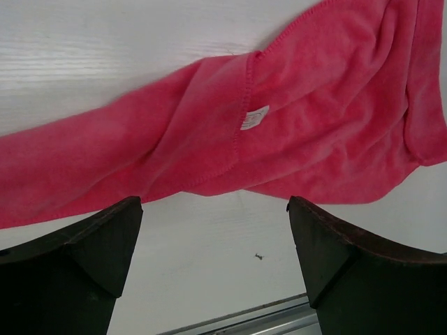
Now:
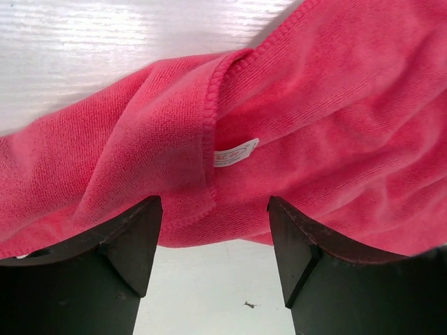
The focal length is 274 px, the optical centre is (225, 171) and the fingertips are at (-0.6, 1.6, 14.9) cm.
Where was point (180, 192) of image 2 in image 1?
[217, 148]
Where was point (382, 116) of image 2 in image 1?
[338, 97]
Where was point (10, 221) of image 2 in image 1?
[104, 167]
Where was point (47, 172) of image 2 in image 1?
[135, 127]
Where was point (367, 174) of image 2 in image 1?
[333, 139]
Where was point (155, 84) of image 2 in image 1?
[206, 70]
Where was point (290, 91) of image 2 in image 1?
[282, 81]
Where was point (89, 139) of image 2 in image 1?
[163, 105]
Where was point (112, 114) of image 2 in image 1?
[177, 90]
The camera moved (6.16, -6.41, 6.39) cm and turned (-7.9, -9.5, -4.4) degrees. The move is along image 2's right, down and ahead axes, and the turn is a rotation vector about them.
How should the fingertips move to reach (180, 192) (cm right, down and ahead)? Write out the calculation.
In image 1: (217, 148)
Lens distortion: small
Without the rotation = (217, 148) rotated by (7.9, 9.5, 4.4) degrees = (266, 110)
Parallax in x = 266 - 180 = 86 px
Pixels from centre = 266 - 225 = 41 px
Depth = (focal length * move right - pixels from centre * move ahead) / parallax = (274 * 6.16 - 41 * 6.39) / 86 = (1687.84 - 261.99) / 86 = 1425.85 / 86 = 16.6 cm
Right of the camera = (x - centre x) * depth / focal length = (180 - 225) * 16.6 / 274 = -2.7 cm
Down from the camera = (y - centre y) * depth / focal length = (192 - 171) * 16.6 / 274 = 1.3 cm
Offset = (right, down, depth) - fingertips = (-2.7, 1.3, 16.6) - (-0.6, 1.6, 14.9) = (-2.1, -0.3, 1.7) cm
If I closed now, would that point be between the fingertips? maybe
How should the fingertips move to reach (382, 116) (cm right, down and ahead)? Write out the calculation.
In image 1: (338, 97)
Lens distortion: small
Without the rotation = (338, 97) rotated by (7.9, 9.5, 4.4) degrees = (411, 58)
Parallax in y = 58 - 116 = -58 px
Pixels from centre = 58 - 171 = -113 px
Depth = (focal length * move down - pixels from centre * move ahead) / parallax = (274 * (-6.41) - (-113) * 6.39) / (-58) = (-1756.34 - (-722.07)) / (-58) = -1034.27 / (-58) = 17.8 cm
Right of the camera ≈ 10.3 cm
Down from the camera ≈ -3.7 cm
Offset = (right, down, depth) - fingertips = (10.3, -3.7, 17.8) - (-0.6, 1.6, 14.9) = (10.9, -5.3, 2.9) cm
If I closed now, would that point be between the fingertips? no
